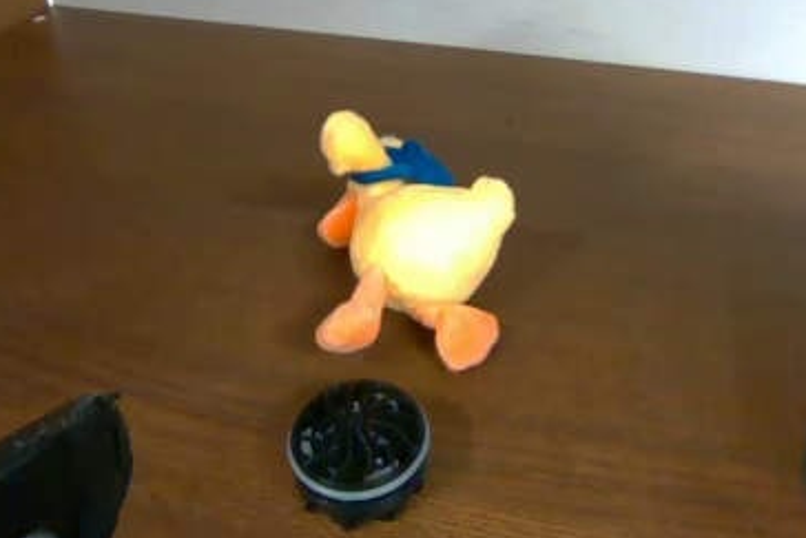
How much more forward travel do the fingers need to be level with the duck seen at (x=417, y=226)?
Approximately 209 mm.
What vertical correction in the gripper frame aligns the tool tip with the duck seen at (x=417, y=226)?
Move 90 mm down.
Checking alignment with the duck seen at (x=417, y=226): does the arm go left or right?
For the duck seen at (x=417, y=226), it's left.
